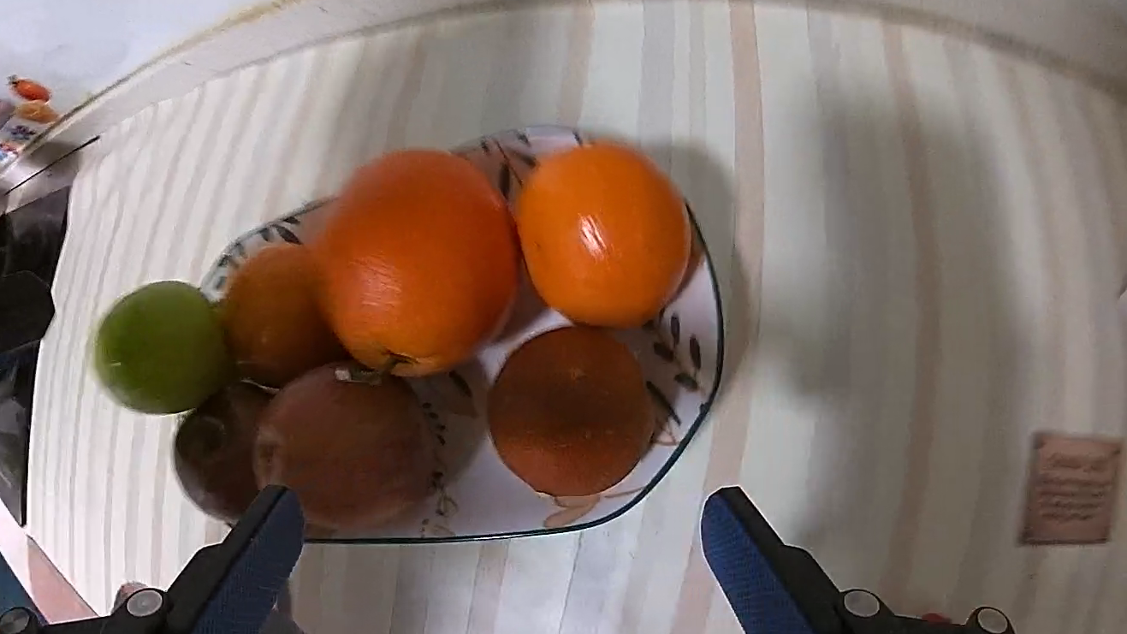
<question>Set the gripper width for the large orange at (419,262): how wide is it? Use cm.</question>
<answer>~6.9 cm</answer>
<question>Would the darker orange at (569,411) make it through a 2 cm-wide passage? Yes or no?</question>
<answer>no</answer>
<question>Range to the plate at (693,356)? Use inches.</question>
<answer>~6.8 in</answer>
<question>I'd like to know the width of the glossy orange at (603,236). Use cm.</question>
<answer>~5.4 cm</answer>
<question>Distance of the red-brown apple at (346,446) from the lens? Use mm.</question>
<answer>~168 mm</answer>
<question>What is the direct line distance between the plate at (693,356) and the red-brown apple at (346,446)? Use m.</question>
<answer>~0.121 m</answer>
